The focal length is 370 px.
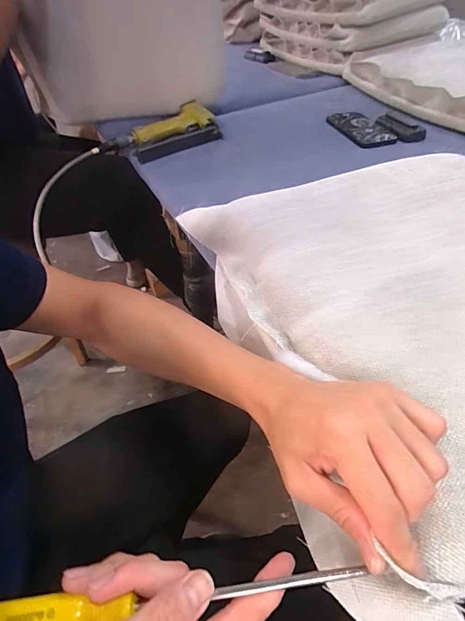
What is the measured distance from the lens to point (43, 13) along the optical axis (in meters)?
0.713

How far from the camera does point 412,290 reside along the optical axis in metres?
0.347

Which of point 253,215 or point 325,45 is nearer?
point 253,215

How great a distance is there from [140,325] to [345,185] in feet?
1.050

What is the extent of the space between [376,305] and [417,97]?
668 millimetres

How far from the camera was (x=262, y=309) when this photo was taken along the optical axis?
392mm

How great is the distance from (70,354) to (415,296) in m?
1.304

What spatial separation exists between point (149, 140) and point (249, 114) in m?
0.274

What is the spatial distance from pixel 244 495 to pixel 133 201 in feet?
2.662

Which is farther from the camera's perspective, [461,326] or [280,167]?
[280,167]

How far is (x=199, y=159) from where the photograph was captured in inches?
28.53

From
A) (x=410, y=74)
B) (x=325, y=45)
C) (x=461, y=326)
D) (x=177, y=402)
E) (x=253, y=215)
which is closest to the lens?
(x=461, y=326)

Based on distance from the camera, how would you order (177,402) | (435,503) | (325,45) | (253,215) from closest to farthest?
(435,503) → (253,215) → (177,402) → (325,45)

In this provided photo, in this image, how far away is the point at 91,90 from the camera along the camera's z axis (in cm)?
82.5

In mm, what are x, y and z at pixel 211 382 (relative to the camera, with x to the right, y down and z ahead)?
(-18, 65, 327)

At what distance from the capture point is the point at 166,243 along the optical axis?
2.710 ft

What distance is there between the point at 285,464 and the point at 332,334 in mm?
129

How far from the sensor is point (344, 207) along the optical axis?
0.446 meters

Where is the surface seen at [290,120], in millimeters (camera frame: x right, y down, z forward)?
(133, -436, 840)

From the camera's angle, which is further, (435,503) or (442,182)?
(442,182)

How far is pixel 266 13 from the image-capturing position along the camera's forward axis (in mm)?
1148

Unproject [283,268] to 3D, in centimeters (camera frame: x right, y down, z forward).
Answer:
(5.5, -4.5, 39.0)

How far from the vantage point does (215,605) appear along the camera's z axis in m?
0.222
